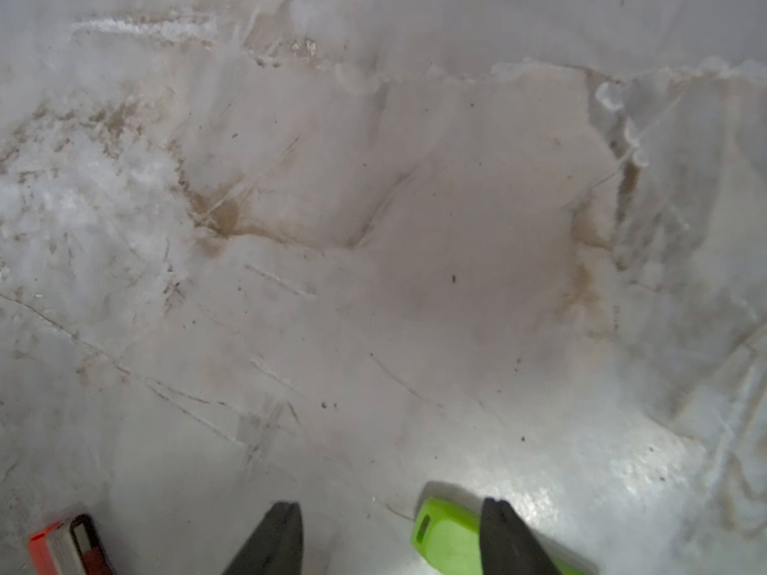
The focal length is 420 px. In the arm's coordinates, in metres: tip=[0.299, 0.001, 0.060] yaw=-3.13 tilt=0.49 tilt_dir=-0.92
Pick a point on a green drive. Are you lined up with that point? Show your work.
Green drive: pixel (444, 550)
Going straight down, the gripper lands at: (440, 434)
Error right in the image ≈ 0.004 m
Error up in the image ≈ -0.033 m
Image right, in the arm's axes = (cos(yaw), sin(yaw)) = (cos(-3.13), sin(-3.13)) = (-1.000, -0.012)
Image up, in the arm's axes = (-sin(yaw), cos(yaw)) = (0.012, -1.000)
Move = error right × image right + error up × image up = 0.004 × (-1.000, -0.012) + (-0.033) × (0.012, -1.000) = (-0.004, 0.033) m
New position = tip + move = (0.299, 0.001) + (-0.004, 0.033) = (0.295, 0.034) m
Length of the move = √((-0.004)² + 0.033²) = 0.033 m
Lined up (within 0.02 m)? 0.033 ≥ 0.02, so no
